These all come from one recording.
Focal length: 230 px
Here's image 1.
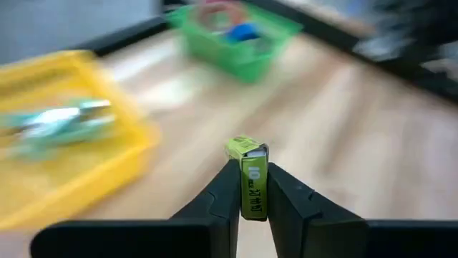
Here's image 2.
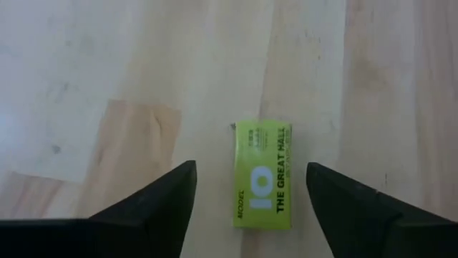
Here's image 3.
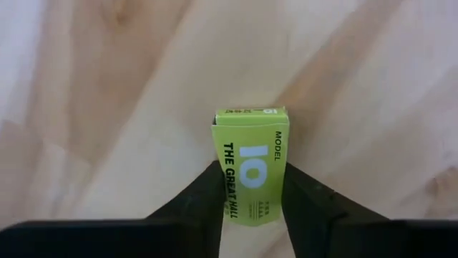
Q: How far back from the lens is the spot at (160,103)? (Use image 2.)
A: Approx. 146 mm
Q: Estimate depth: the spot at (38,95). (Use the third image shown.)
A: Approx. 115 mm
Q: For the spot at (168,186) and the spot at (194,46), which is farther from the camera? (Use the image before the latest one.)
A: The spot at (194,46)
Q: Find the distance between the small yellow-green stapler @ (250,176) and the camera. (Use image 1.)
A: Approx. 90 mm
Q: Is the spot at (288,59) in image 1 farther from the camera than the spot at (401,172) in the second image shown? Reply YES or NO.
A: YES
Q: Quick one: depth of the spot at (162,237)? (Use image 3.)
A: Approx. 36 mm
